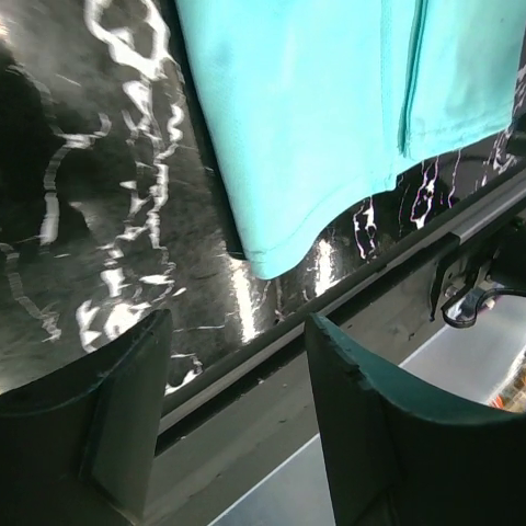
Operator: If the robot picked up the metal rail @ (352, 285) and carried it over to the shirt @ (330, 110), would it move up or down in the image?
Robot: up
Operator: Which way should the gripper move sideways to get away from the shirt @ (330, 110), left or right?
Robot: left
Operator: If the metal rail @ (352, 285) stays put, does the shirt @ (330, 110) need a nudge closer to the camera or farther from the camera to meet it?
Robot: farther
Operator: To keep away from the metal rail @ (352, 285), should the gripper head left or head right?
Robot: left
